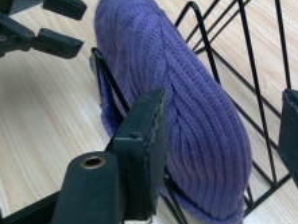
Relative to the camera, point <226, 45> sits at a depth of 14.9in.
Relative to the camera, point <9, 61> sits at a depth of 16.2in.
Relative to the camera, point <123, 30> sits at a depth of 6.8in.
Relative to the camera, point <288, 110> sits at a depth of 3.5in.
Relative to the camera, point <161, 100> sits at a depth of 3.8in.
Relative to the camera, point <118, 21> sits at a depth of 6.9in.
